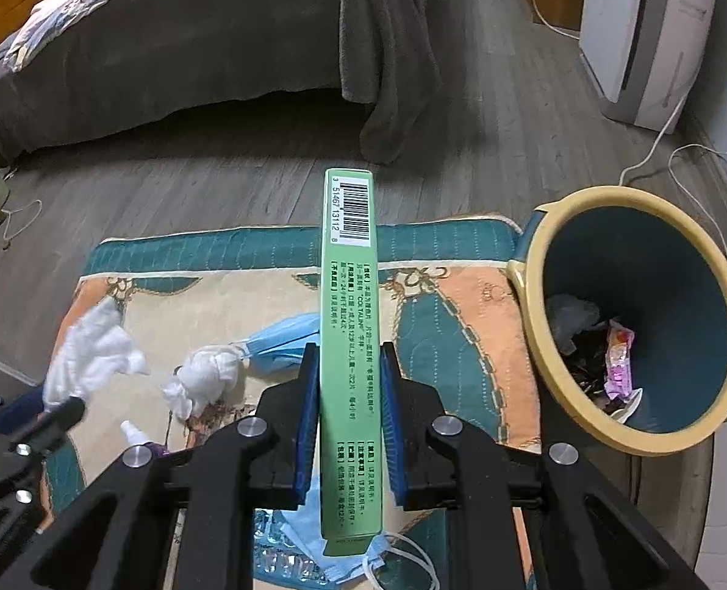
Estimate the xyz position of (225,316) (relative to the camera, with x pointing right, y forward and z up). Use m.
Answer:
(-0.130, 0.338, -0.021)

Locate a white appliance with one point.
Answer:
[641,14]

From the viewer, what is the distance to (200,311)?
343 mm

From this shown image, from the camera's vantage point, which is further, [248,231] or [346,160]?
[346,160]

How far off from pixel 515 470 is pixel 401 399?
0.03 meters

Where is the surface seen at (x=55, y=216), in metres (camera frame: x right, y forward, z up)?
(-0.953, 0.851, 0.224)

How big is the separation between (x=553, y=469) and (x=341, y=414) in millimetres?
59

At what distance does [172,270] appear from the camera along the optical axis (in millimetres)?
364

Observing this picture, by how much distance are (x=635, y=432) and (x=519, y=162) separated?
62.3 cm

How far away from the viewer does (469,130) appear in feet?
2.47

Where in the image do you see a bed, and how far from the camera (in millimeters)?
[208, 32], 577 millimeters

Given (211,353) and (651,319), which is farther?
(651,319)

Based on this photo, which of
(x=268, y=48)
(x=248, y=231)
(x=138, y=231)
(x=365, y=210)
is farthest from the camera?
(x=138, y=231)

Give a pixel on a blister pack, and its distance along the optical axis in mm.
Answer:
[288, 562], 220 mm

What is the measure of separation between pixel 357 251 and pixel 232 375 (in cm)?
21.3

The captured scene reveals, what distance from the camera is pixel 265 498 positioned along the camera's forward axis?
0.07 m

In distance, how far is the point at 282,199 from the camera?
0.72 m

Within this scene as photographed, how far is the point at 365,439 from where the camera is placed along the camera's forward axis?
0.10 m

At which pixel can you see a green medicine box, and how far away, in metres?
[350,331], 0.113 metres

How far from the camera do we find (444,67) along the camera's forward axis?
901 mm

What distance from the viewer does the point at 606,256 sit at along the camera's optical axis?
14.17 inches
